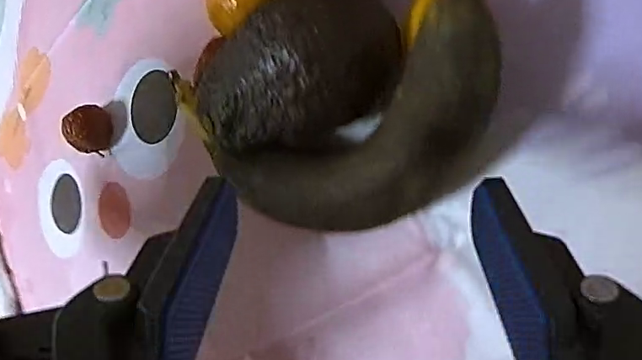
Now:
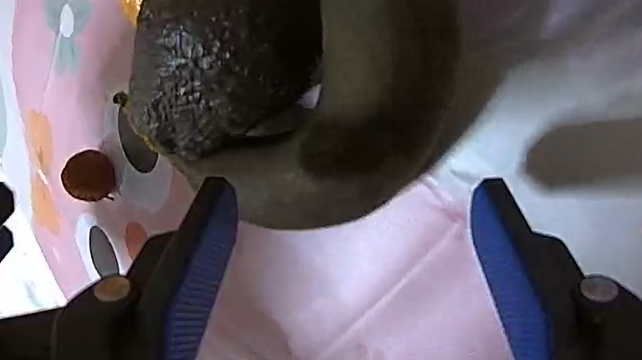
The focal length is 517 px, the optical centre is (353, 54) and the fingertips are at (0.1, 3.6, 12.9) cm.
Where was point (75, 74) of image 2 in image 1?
[101, 34]
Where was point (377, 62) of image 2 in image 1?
[435, 121]
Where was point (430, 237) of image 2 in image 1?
[404, 261]
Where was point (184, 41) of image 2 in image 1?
[291, 58]
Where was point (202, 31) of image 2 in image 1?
[309, 56]
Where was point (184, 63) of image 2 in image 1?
[280, 73]
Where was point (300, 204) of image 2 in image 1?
[322, 209]
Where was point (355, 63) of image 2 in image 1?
[416, 118]
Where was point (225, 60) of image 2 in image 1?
[319, 84]
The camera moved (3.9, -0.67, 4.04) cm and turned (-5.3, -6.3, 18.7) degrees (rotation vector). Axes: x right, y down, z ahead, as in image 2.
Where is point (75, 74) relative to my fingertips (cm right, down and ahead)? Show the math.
Same point in image 1: (101, 34)
Lens distortion: too large to triangulate
Depth by eye ≈ 28.4 cm
Right of the camera ≈ -17.1 cm
Down from the camera ≈ 1.2 cm
From the fingertips = (right, down, depth) - fingertips = (-17.1, 1.2, 28.4) - (0.1, 3.6, 12.9) = (-17.2, -2.4, 15.5) cm
Between the fingers? no
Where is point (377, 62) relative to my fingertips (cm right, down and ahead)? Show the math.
Same point in image 1: (435, 121)
Lens distortion: small
Without the rotation = (435, 121) rotated by (5.3, 6.3, -18.7) degrees = (503, 35)
Parallax in x = 503 - 377 = 126 px
Pixels from centre = 503 - 353 = 150 px
Depth = (focal length · move right - pixels from centre · move ahead) / parallax = (517 · 3.9 - 150 · 4.04) / 126 = (2016.3 - 606) / 126 = 1410.3 / 126 = 11.2 cm
Right of the camera = (x - centre x) · depth / focal length = (377 - 353) · 11.2 / 517 = 0.5 cm
Down from the camera = (y - centre y) · depth / focal length = (62 - 54) · 11.2 / 517 = 0.2 cm
From the fingertips = (right, down, depth) - fingertips = (0.5, 0.2, 11.2) - (0.1, 3.6, 12.9) = (0.4, -3.4, -1.7) cm
Between the fingers? no
